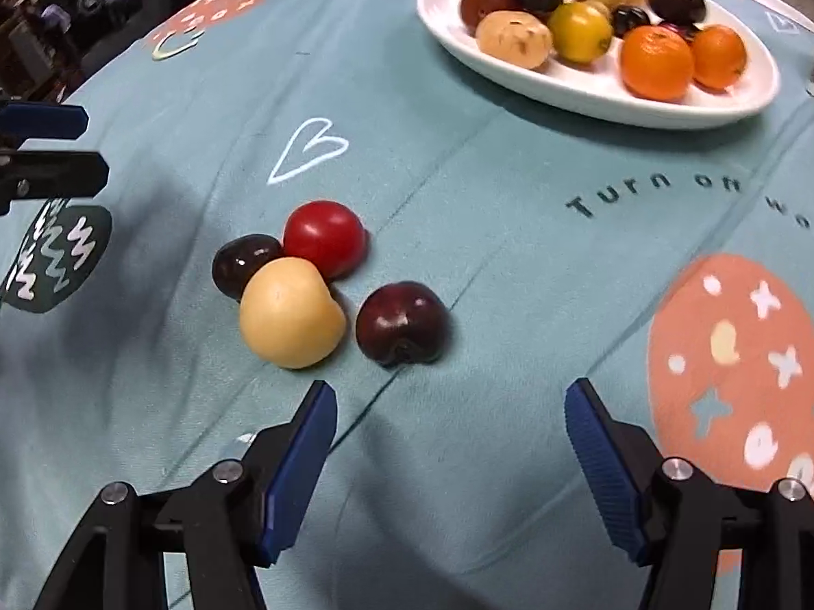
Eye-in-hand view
<question>Before I pick it up, is the dark plum wider than 1 centimetre? Write 1 for yes and 0 for no.</question>
<answer>1</answer>
<question>What's the distance from my viewpoint to the dark plum? (in centimetres)</question>
<answer>13.5</answer>
